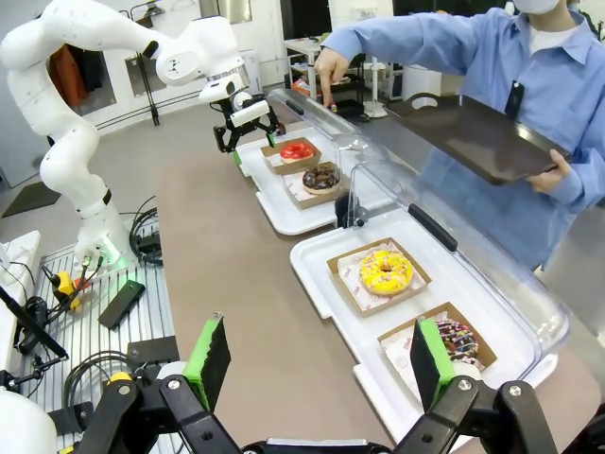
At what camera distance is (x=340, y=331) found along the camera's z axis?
0.538m

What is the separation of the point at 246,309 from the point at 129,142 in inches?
146.51

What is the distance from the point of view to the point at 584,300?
1418mm

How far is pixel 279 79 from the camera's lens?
4.446 meters

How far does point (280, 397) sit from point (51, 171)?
716 millimetres

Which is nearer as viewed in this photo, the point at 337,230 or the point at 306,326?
the point at 306,326

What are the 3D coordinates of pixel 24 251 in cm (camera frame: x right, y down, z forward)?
(-93.5, 5.8, 87.9)

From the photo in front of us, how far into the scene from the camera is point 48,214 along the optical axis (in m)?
2.578

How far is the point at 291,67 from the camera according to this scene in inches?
142.34

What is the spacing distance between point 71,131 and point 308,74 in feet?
9.868

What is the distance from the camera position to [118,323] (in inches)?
29.43

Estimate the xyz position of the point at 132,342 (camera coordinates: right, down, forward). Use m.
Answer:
(-0.389, 0.250, 0.691)

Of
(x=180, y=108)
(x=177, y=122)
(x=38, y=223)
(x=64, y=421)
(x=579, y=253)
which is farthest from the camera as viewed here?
(x=180, y=108)

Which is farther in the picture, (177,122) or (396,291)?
(177,122)

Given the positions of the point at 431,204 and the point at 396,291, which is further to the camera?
the point at 396,291

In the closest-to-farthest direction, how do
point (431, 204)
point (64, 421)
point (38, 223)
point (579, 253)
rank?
point (431, 204) < point (64, 421) < point (579, 253) < point (38, 223)

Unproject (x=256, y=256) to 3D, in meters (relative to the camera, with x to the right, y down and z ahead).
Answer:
(-0.093, 0.046, 0.685)

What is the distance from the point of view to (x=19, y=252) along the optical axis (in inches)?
34.23

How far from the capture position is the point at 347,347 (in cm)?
51.5

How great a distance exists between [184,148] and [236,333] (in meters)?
3.005

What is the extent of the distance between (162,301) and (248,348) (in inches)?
15.09

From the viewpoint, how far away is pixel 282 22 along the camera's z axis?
390.9cm

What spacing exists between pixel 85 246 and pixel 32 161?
12.636ft
